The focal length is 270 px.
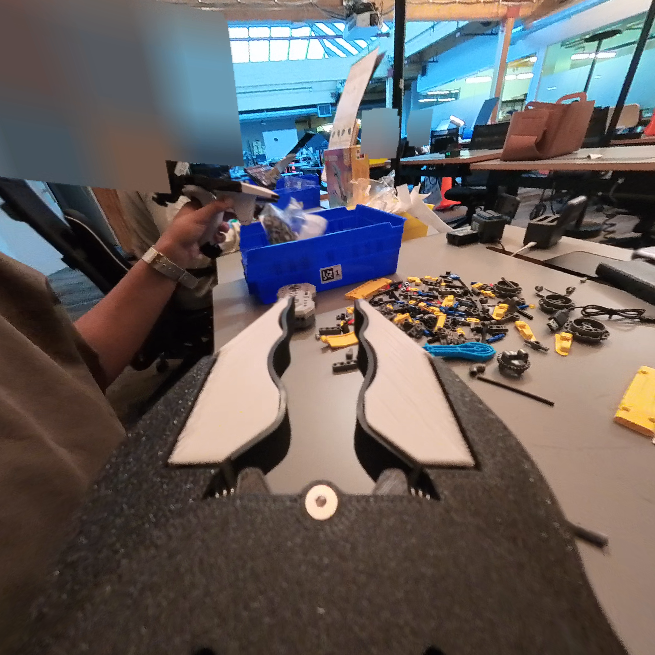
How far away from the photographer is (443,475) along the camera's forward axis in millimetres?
61

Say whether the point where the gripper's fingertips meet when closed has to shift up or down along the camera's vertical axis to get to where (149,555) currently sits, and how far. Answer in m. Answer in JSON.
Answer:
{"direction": "down", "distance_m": 0.052}

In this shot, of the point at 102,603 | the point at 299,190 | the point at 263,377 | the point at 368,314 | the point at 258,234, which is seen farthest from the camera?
the point at 299,190

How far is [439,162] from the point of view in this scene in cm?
224.9

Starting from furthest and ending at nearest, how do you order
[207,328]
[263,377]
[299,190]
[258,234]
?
[299,190] → [207,328] → [258,234] → [263,377]

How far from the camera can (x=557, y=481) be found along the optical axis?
200 millimetres

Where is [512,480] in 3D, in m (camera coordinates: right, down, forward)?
(0.040, 0.033, 0.059)

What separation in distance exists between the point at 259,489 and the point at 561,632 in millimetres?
51

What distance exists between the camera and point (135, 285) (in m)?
0.401

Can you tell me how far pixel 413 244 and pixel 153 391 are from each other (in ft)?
4.988

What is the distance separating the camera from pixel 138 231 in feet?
2.841

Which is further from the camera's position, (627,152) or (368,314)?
(627,152)

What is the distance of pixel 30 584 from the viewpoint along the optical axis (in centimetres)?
13.4

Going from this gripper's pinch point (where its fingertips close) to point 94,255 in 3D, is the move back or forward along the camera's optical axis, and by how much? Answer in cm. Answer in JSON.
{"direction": "forward", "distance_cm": 72.6}

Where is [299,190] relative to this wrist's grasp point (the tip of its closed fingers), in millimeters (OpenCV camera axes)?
(-150, -716, 1316)

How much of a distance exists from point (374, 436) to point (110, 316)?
444 mm

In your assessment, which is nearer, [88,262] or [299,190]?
[88,262]

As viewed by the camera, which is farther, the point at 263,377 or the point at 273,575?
the point at 263,377

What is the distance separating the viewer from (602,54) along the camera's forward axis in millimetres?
4286

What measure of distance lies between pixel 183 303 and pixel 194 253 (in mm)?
713

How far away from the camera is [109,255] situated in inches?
34.55

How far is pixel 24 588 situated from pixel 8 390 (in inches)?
5.27

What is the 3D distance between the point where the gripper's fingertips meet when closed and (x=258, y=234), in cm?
52.0

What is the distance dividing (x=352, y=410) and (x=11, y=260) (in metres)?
0.353

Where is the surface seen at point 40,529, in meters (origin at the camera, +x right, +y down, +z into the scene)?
(-0.153, 0.108, 0.146)

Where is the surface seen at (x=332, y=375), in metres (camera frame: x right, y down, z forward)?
(0.006, 0.056, 0.320)

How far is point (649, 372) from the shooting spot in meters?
0.263
